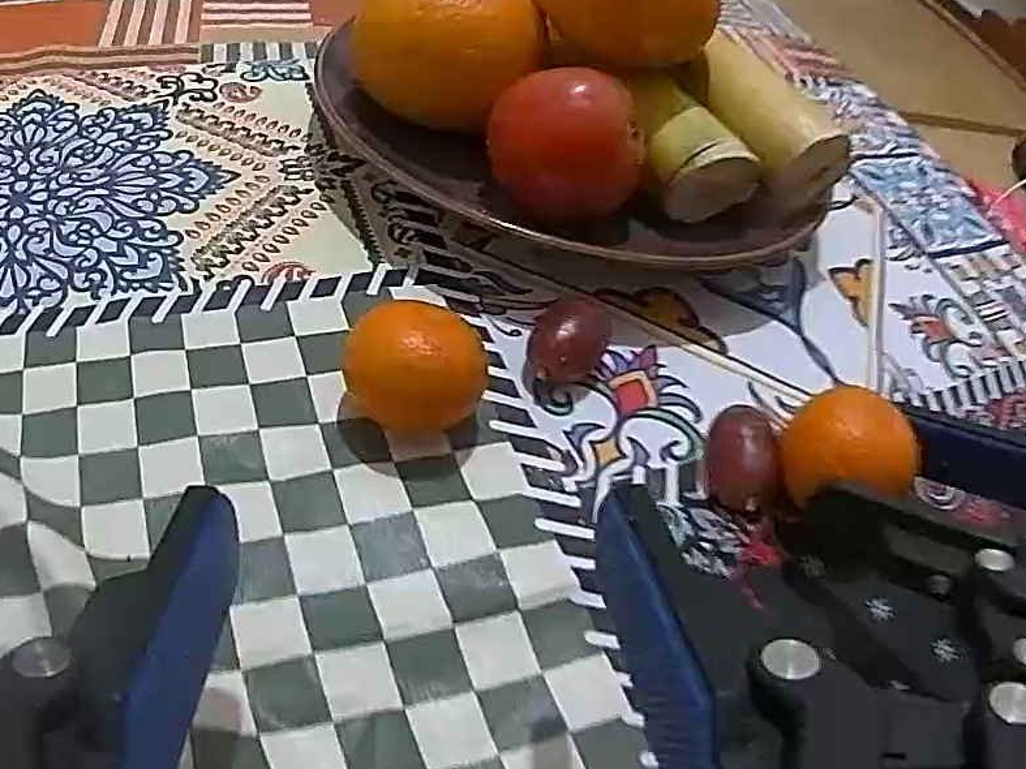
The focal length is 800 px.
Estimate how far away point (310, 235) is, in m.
0.247
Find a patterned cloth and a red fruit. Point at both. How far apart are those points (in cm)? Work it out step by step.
Patterned cloth: at (52, 267), depth ~ 22.2 cm
Red fruit: at (566, 144), depth ~ 22.0 cm
Offset across the image ~ 15.5 cm
Depth offset = 22.2 - 22.0 = 0.2 cm
Straight-line distance = sqrt(offset across the image**2 + depth offset**2) = sqrt(15.5**2 + 0.2**2) = 15.5 cm
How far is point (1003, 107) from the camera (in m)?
0.995
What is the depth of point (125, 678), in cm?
7.3
